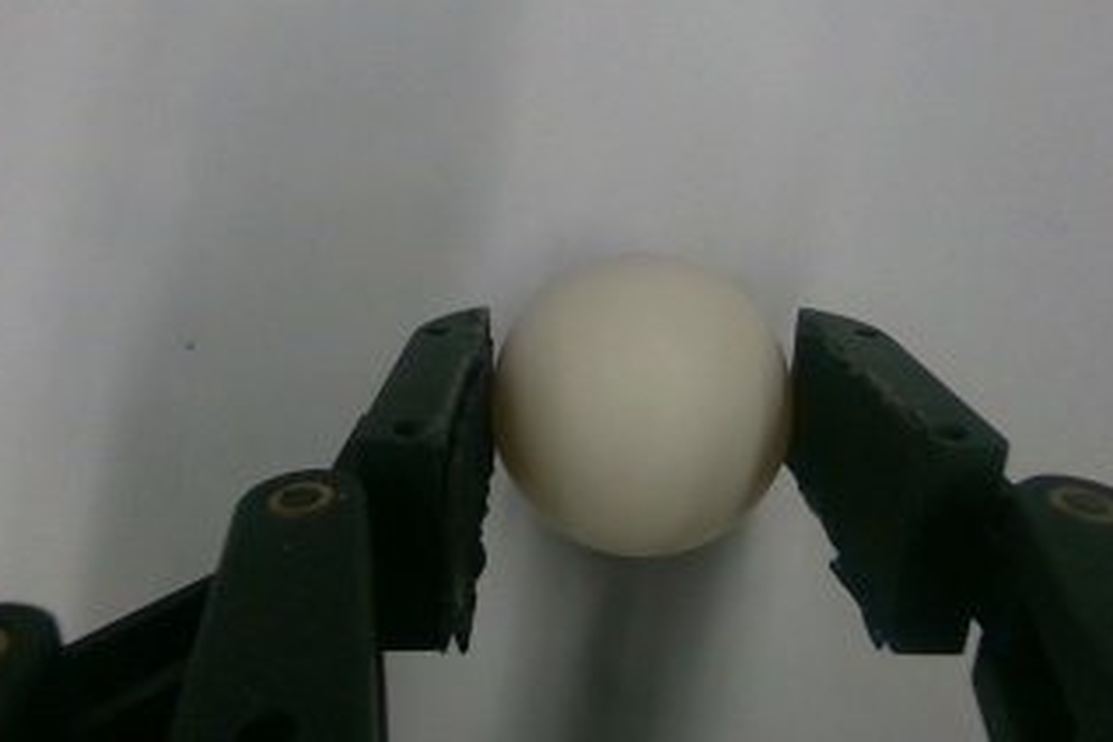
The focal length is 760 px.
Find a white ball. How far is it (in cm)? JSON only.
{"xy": [642, 376], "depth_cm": 8.2}
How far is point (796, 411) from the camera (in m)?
0.094
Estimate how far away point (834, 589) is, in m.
0.124
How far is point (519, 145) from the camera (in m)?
0.128
